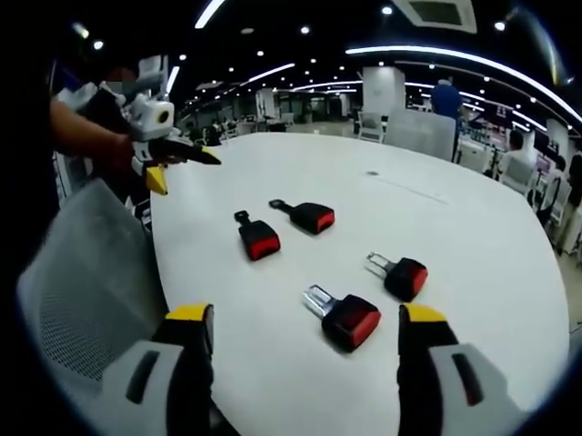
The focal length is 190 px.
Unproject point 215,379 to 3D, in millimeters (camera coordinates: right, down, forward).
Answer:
(-78, 150, 126)

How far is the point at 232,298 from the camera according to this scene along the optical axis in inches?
8.41

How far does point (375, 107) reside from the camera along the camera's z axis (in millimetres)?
3994

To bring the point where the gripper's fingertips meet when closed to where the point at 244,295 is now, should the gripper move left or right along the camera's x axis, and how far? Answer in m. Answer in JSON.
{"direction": "left", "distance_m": 0.069}

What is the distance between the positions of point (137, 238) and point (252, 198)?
0.278m

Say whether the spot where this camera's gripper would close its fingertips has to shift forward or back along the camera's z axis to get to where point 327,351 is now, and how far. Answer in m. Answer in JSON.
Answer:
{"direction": "forward", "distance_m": 0.028}

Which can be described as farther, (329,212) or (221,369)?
(329,212)

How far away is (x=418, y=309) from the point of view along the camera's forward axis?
0.114m

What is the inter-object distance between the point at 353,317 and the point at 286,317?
73 mm

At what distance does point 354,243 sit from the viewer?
287mm

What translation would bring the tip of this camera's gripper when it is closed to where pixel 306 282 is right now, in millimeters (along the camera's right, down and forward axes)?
(8, 13, 106)

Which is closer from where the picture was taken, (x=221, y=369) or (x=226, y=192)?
(x=221, y=369)

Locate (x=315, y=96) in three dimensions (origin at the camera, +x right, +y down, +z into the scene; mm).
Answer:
(578, -4058, 5190)

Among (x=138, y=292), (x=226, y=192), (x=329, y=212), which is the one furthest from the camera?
(x=226, y=192)

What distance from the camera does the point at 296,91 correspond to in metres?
5.185

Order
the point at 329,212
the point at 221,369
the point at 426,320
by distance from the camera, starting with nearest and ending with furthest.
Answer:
1. the point at 426,320
2. the point at 221,369
3. the point at 329,212

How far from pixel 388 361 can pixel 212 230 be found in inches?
13.58

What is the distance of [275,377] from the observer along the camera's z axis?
0.437 feet

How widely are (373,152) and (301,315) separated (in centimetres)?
83.7

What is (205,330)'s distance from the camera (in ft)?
0.361

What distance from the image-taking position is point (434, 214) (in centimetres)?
34.3

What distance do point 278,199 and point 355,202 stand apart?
16.7 centimetres

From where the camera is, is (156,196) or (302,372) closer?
(302,372)

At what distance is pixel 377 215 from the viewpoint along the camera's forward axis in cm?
35.1

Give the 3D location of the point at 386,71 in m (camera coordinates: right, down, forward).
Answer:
(2.273, -3.846, 3.316)

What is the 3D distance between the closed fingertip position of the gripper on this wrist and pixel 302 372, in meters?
0.077

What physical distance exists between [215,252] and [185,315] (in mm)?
178
